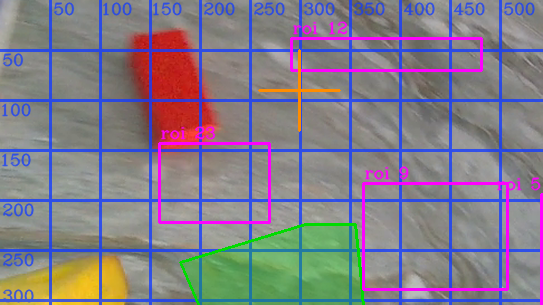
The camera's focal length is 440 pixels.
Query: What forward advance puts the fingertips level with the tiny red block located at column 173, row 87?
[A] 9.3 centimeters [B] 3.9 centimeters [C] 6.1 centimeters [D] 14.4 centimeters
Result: [D] 14.4 centimeters
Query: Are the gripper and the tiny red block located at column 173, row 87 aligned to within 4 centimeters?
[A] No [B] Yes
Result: [A] No
